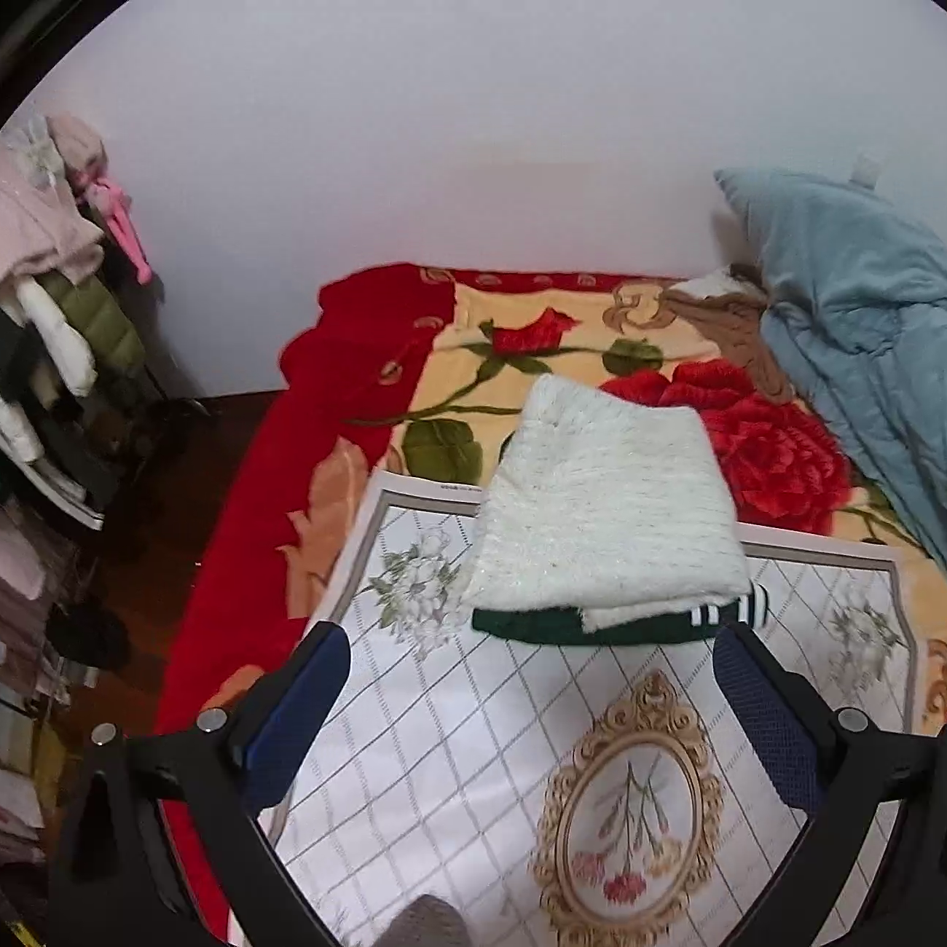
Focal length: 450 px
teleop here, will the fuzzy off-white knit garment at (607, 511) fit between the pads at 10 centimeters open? No.
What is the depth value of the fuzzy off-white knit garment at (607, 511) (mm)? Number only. 405
